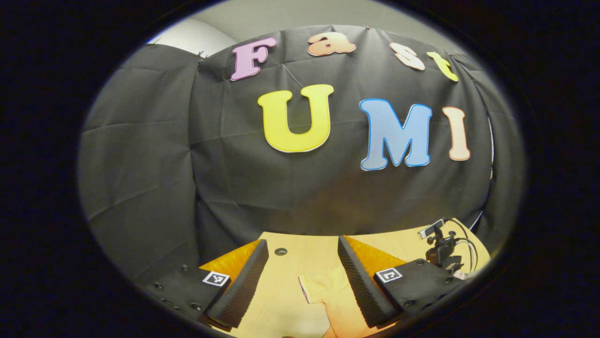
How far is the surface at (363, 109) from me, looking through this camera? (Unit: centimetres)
53.7

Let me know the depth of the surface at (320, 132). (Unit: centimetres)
61.1

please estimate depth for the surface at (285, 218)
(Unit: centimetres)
70.1

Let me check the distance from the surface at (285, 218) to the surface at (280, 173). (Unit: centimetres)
25.6

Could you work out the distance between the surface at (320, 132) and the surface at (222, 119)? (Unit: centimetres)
52.3

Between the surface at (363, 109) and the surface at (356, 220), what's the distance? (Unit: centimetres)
57.3

